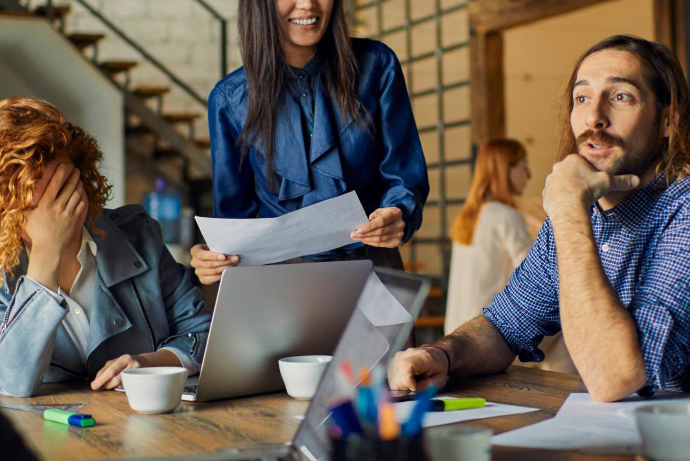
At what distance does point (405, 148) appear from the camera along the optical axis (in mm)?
2324

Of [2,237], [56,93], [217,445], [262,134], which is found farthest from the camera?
[56,93]

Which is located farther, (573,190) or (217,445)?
(573,190)

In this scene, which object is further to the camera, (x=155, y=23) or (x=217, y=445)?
(x=155, y=23)

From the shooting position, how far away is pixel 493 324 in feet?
5.93

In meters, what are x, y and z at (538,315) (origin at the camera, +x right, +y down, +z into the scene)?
(0.33, 0.15, 1.81)

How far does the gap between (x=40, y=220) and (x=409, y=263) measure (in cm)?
540

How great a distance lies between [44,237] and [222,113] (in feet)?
2.21

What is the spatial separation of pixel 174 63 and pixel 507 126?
259cm

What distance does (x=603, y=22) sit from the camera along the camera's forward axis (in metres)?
8.43

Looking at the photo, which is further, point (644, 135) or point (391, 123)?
point (391, 123)

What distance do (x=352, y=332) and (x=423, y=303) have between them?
3.9 inches

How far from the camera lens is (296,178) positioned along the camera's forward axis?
7.44ft

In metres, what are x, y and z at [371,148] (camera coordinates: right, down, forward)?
(0.06, -0.18, 2.31)

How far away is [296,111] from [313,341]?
751 millimetres

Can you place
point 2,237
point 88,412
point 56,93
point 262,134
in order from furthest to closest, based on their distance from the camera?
point 56,93, point 262,134, point 2,237, point 88,412

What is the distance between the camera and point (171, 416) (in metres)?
1.46

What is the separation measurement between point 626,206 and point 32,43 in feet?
18.3

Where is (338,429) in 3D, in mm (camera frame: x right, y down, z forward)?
(-5, 153, 819)

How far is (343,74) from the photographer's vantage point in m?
2.29

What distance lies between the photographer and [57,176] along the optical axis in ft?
6.00

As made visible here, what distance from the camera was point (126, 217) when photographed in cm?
204

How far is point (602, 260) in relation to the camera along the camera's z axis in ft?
5.67
